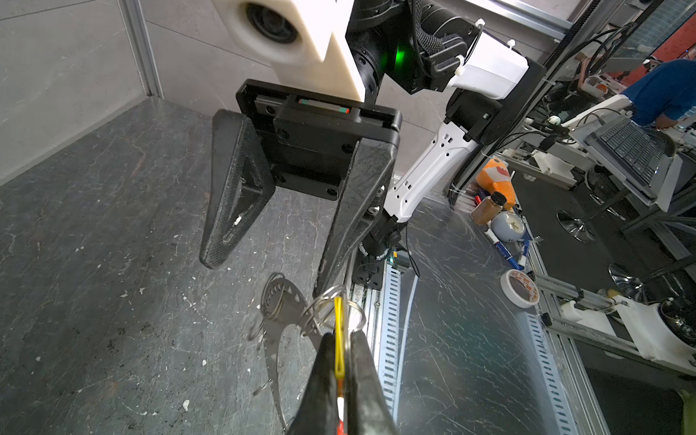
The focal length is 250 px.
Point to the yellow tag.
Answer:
(338,318)

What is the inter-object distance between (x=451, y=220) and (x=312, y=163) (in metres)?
0.703

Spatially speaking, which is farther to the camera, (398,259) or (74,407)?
(398,259)

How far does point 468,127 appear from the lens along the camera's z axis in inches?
16.44

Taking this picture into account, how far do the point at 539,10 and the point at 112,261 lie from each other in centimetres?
94.3

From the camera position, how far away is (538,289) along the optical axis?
0.705 metres

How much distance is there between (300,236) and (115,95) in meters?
0.640

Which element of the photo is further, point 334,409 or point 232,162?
point 232,162

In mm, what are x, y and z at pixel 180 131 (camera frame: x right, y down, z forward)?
(-477, -228, 694)

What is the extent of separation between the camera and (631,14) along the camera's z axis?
467 mm

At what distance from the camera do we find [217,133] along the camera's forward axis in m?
0.132

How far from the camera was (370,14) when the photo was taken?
16.2 centimetres

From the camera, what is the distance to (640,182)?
0.456 meters

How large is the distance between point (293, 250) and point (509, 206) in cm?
68.6

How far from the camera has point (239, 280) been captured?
1.655 ft

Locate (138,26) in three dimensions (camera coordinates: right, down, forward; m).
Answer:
(-0.570, -0.485, 0.647)

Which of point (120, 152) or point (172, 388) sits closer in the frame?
point (172, 388)

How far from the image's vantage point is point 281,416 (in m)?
0.390
